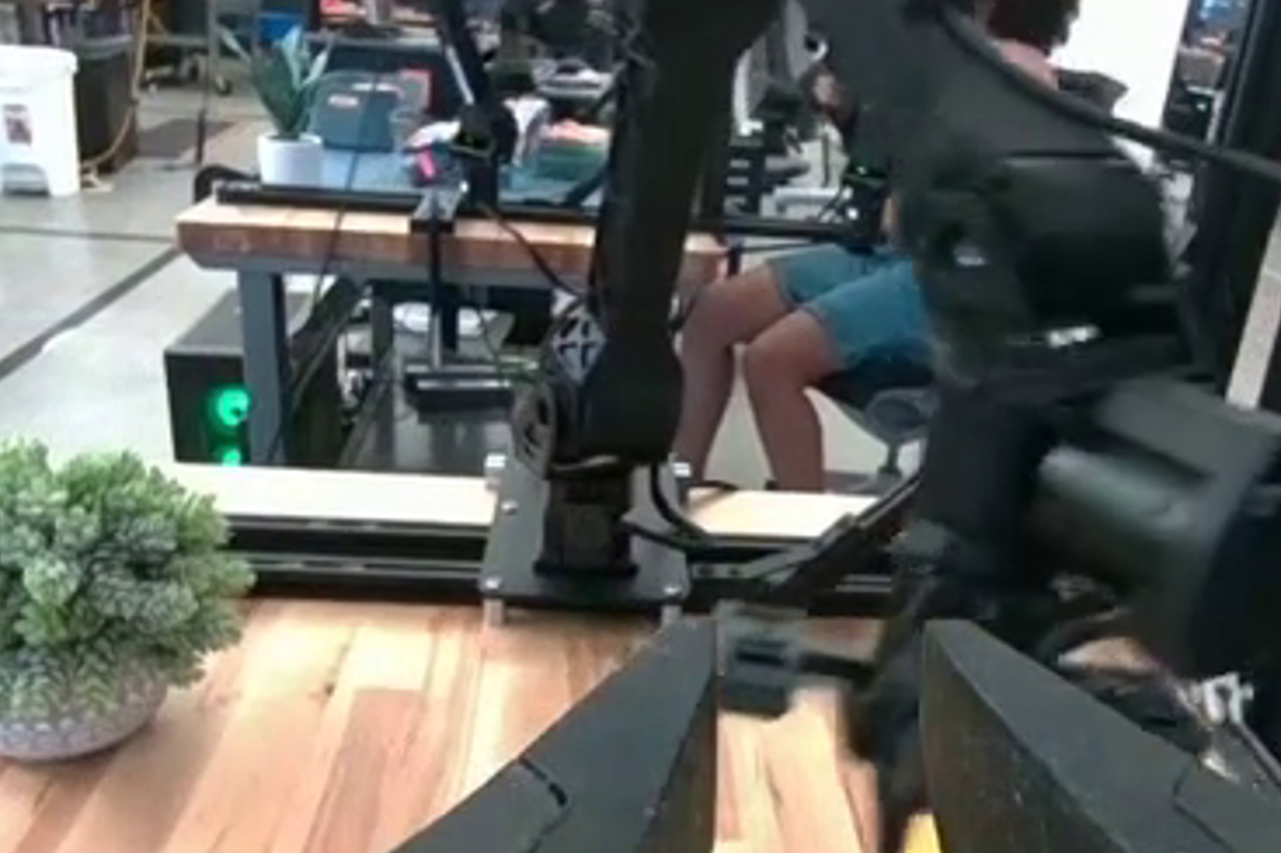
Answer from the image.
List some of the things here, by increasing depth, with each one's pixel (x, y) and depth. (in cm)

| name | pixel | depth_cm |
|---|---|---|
| wooden workbench | [210, 231] | 166.3 |
| green potted plant | [287, 74] | 192.5 |
| black computer tower | [207, 402] | 226.5 |

